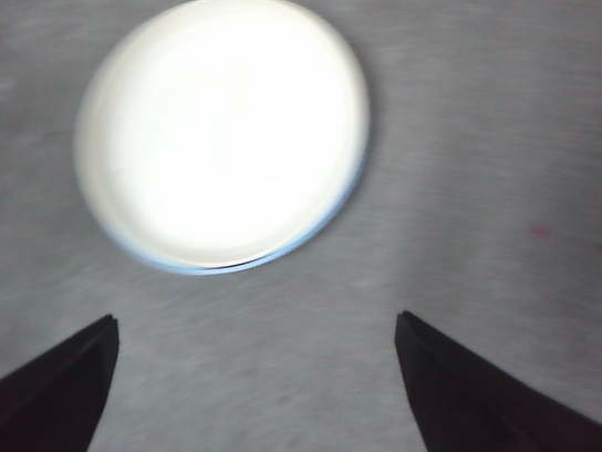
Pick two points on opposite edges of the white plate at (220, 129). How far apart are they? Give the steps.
Physical size ≈ 23.4 cm
Edge pixels: (75, 152), (370, 115)
Size in the image = sqrt((370 - 75)^2 + (152 - 115)^2) = 297 px
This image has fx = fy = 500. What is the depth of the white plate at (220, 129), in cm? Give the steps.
Distance from the camera = focal length * physical size / size in the image = 500 * 23.4 / 297 = 39.4 cm
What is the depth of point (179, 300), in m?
0.352
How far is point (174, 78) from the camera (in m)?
0.398
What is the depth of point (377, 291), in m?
0.327
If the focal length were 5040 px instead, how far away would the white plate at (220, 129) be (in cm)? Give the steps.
Distance from the camera = focal length * physical size / size in the image = 5040 * 23.4 / 297 = 397.1 cm
